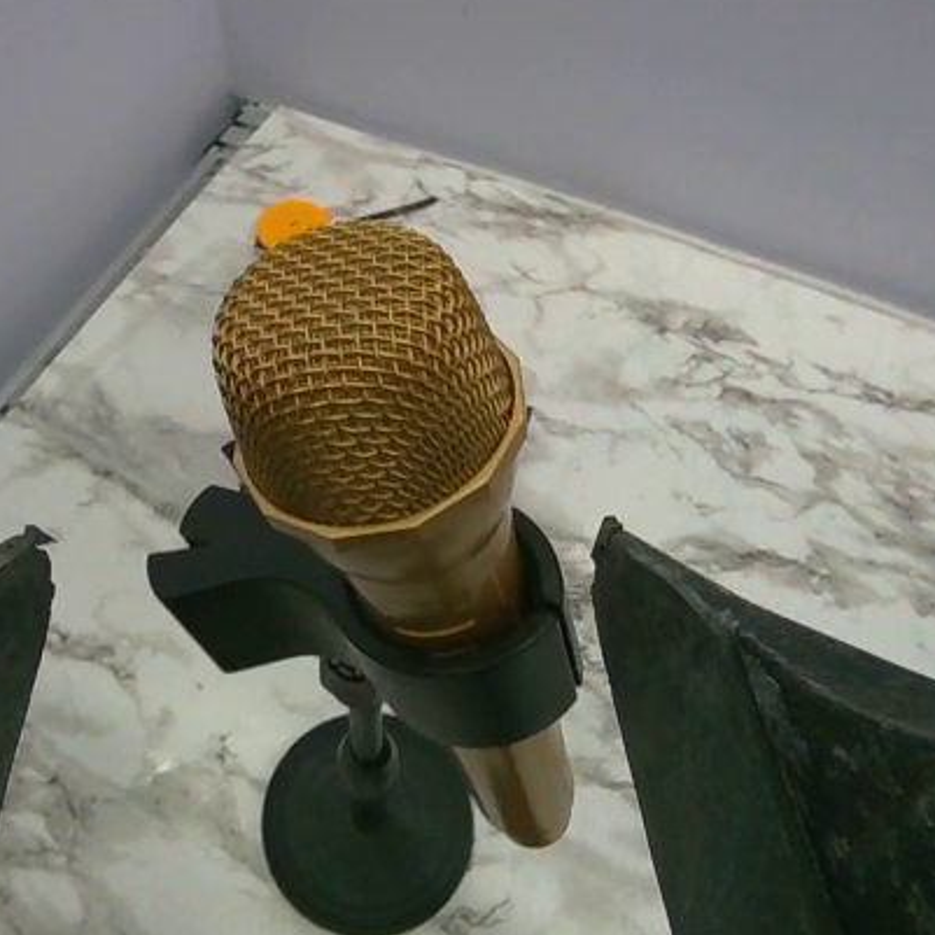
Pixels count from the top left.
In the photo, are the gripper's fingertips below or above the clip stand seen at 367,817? Above.
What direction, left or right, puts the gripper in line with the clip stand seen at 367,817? Right.
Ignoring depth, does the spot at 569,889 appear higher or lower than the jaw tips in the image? Lower.
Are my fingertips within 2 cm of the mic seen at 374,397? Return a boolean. False
